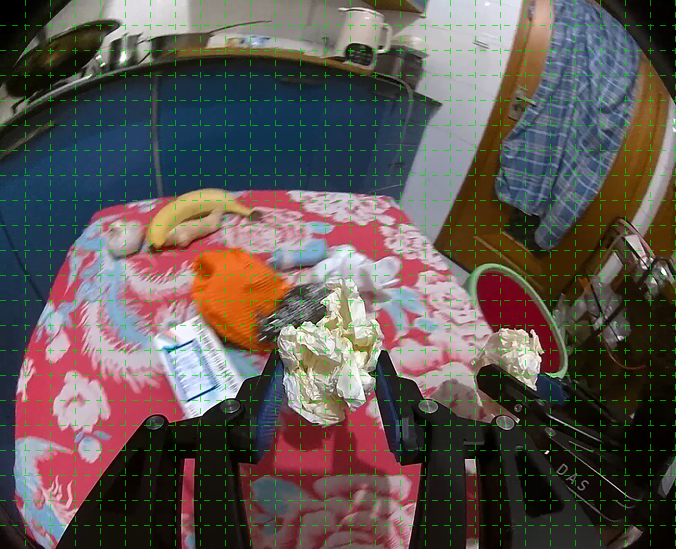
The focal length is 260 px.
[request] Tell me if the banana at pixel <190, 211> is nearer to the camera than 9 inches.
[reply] No.
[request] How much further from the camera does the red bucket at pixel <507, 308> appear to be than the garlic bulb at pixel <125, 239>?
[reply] Approx. 8.8 inches.
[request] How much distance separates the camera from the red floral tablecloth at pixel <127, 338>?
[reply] Approx. 7.3 inches.
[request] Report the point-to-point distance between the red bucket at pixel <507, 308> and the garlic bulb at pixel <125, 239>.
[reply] Approx. 26.3 inches.
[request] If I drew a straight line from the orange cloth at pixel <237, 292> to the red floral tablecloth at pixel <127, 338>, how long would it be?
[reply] Approx. 5.0 inches.
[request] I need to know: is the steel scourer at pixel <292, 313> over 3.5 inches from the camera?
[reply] Yes.
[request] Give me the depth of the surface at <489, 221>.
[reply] Approx. 44.0 inches.
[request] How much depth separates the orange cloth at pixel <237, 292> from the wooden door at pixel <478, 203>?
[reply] Approx. 36.5 inches.
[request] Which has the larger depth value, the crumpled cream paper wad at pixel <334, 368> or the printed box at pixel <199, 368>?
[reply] The printed box.
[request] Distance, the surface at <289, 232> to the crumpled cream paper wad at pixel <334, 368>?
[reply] Approx. 10.5 inches.
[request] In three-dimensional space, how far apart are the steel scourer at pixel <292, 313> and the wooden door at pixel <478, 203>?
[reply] Approx. 50.2 inches.
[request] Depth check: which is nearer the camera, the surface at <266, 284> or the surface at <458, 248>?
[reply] The surface at <266, 284>.
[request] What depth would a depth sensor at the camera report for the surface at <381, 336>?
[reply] Approx. 4.5 inches.
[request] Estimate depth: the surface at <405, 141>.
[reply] Approx. 41.9 inches.
